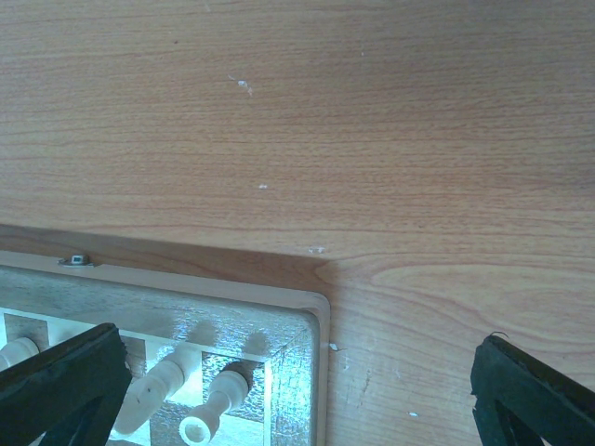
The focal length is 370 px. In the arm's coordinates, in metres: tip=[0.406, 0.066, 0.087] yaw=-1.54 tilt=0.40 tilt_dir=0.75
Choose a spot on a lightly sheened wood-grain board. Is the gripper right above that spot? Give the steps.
Lightly sheened wood-grain board: pixel (395, 166)
Going straight down, the gripper lands at: (346, 272)
Offset right in the image ~ 0.019 m
Offset up in the image ~ 0.047 m
Image right, in the arm's axes = (cos(yaw), sin(yaw)) = (cos(-1.54), sin(-1.54)) = (0.031, -1.000)
Image up, in the arm's axes = (-sin(yaw), cos(yaw)) = (1.000, 0.031)
Move = offset right * image right + offset up * image up = 0.019 * (0.031, -1.000) + 0.047 * (1.000, 0.031) = (0.048, -0.018) m
New position = tip + move = (0.406, 0.066) + (0.048, -0.018) = (0.454, 0.048) m
Distance to move = sqrt(0.048**2 + (-0.018)**2) = 0.051 m
Lined up (within 0.02 m)? 0.051 >= 0.02, so no
